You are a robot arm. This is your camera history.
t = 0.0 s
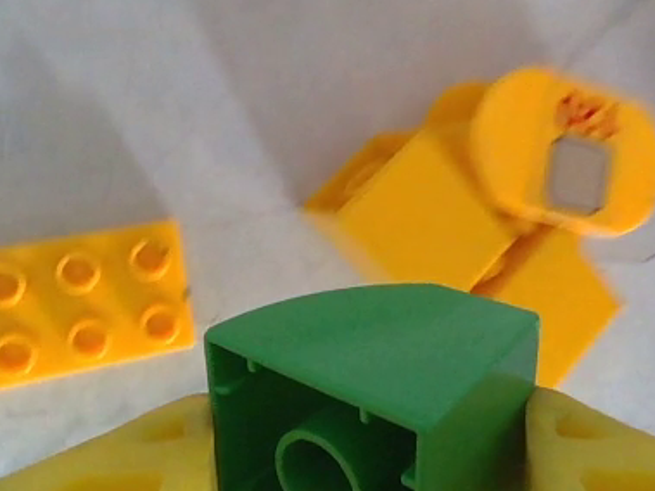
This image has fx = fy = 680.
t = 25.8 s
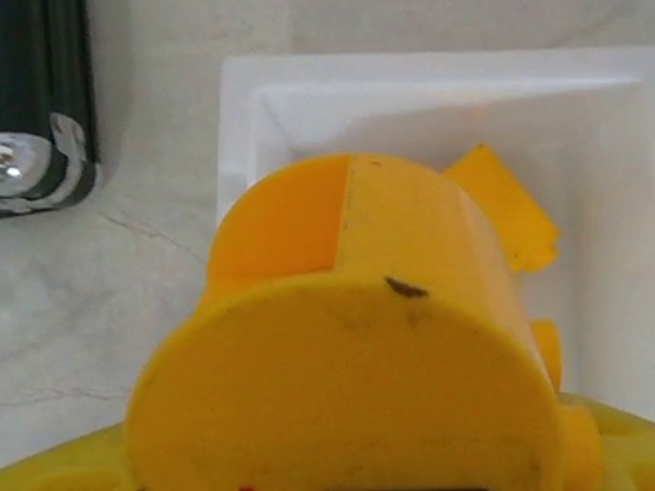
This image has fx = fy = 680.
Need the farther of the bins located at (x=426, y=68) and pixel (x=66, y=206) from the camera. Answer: pixel (x=66, y=206)
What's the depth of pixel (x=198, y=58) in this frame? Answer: approx. 10.2 inches
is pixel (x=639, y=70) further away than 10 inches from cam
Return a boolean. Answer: false
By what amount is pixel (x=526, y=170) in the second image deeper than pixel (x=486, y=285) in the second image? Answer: approx. 6.9 inches
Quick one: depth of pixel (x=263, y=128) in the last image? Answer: approx. 7.0 inches
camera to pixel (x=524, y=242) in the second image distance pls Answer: approx. 8.8 inches
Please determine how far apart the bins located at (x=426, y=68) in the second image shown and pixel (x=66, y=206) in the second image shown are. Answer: approx. 5.4 inches
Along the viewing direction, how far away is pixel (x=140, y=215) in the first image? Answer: approx. 6.9 inches
